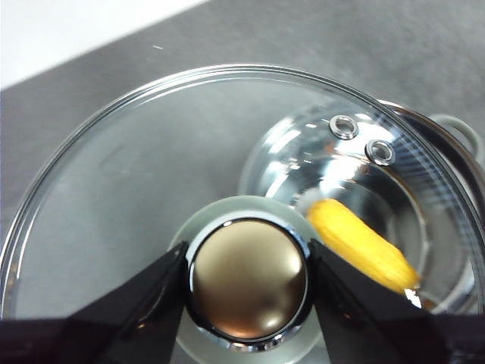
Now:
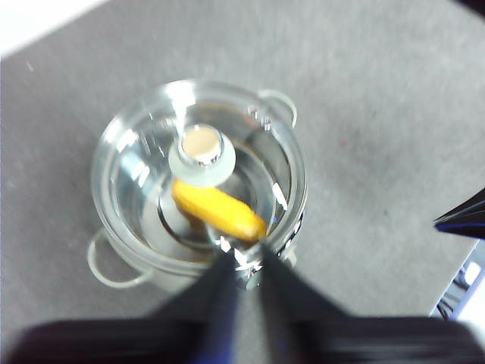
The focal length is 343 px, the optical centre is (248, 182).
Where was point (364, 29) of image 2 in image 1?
out of view
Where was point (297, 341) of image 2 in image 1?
on the gripper
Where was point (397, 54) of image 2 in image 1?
out of view
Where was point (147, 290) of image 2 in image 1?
hidden
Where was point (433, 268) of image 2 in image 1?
out of view
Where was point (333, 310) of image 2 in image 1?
on the gripper
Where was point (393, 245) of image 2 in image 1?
out of view
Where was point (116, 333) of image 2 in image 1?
on the gripper
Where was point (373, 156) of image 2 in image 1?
out of view
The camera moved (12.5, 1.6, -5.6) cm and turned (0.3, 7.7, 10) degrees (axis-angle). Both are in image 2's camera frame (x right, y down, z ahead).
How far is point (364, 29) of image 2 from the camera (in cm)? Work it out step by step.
Same point in image 1: out of view, so can't triangulate
Depth by eye ~ 70.8 cm
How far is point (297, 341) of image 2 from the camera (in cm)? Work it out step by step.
Same point in image 1: it moves with the camera, so can't triangulate
Depth by eye ~ 6.4 cm
